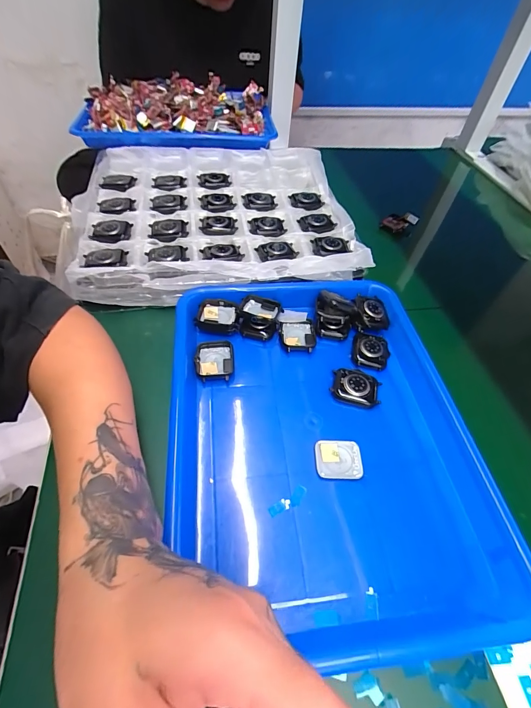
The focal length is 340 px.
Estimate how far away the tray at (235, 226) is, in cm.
47.7
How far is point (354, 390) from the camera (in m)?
0.328
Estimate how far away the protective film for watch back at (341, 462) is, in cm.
29.0
